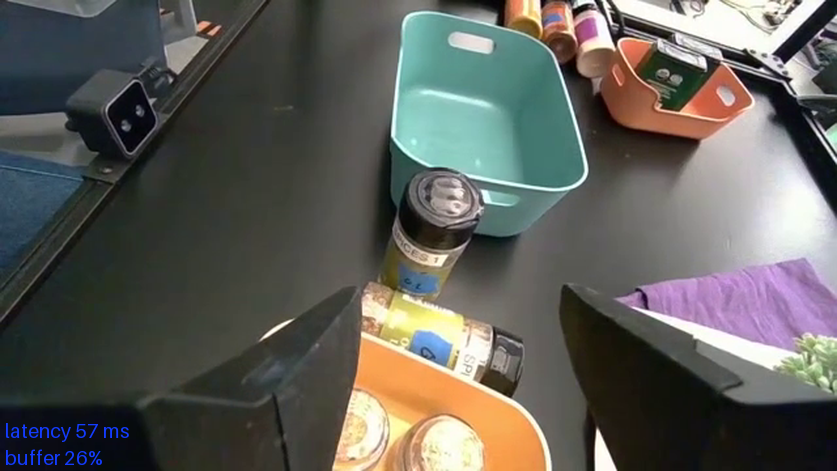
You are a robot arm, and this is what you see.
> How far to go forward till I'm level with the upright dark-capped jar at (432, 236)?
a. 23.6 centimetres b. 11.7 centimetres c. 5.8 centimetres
b.
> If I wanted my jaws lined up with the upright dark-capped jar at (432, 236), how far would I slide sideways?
0.3 centimetres left.
